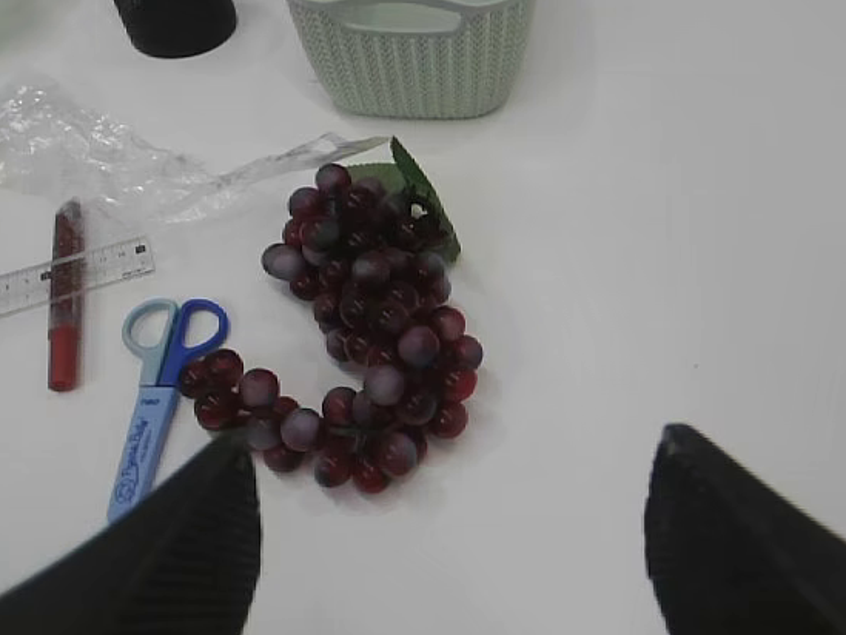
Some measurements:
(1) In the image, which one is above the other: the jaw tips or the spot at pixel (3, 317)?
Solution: The spot at pixel (3, 317) appears above the jaw tips in the image.
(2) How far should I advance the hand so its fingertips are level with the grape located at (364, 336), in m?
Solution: About 0.212 meters, forward only.
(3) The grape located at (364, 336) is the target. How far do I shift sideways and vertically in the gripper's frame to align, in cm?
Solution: Aligning the claw with the grape located at (364, 336) in the end effector's frame takes 3.6 centimeters left and 9.2 centimeters down.
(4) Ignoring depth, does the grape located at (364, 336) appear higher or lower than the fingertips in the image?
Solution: The grape located at (364, 336) is higher in the image.
